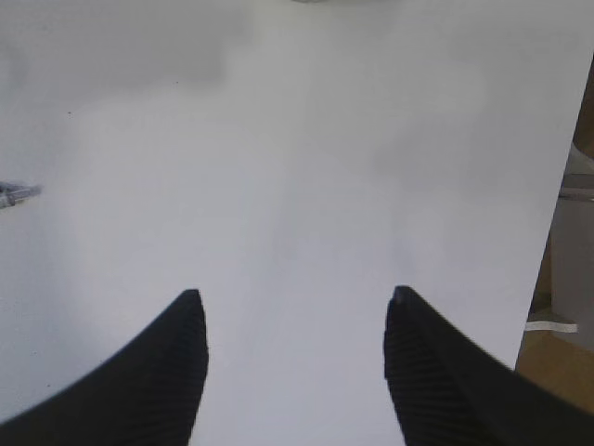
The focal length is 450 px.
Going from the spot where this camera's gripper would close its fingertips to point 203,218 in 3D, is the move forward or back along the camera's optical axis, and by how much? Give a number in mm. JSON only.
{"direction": "forward", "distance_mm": 197}

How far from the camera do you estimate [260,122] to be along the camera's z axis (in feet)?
1.068

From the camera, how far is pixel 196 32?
1.000 feet

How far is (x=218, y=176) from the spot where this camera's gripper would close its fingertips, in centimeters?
21.0

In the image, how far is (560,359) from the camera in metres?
1.734

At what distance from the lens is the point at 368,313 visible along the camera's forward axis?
0.373 metres

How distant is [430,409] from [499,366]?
0.055 ft

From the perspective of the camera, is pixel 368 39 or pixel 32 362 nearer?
pixel 32 362

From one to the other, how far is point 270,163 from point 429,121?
0.140 meters

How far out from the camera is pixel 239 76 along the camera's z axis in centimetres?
31.7

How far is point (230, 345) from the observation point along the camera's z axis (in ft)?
1.097

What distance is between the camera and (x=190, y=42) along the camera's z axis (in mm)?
304

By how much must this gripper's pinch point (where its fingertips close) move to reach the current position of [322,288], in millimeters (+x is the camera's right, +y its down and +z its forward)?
(20, 40, 235)

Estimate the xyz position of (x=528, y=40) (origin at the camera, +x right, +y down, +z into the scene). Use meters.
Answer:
(0.201, -0.144, 0.402)

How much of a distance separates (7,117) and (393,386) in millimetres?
271

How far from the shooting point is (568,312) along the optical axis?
1.513m

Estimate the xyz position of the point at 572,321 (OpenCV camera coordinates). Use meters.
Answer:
(0.893, 0.379, 1.502)

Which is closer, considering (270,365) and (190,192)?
(190,192)

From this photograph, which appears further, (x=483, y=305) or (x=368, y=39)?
(x=483, y=305)

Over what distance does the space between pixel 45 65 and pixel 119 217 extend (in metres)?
0.102

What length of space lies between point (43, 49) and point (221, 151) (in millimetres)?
122

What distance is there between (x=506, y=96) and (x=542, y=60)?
0.051 m

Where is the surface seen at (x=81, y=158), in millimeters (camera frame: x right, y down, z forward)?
(-137, -29, 289)

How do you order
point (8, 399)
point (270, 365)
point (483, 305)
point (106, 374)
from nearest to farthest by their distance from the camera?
point (106, 374) → point (8, 399) → point (270, 365) → point (483, 305)

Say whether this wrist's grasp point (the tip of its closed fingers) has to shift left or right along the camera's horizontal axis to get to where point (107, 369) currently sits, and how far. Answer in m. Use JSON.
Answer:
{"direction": "left", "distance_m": 0.033}

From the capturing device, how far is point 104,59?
28.8 centimetres

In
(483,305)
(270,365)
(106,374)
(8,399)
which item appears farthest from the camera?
(483,305)
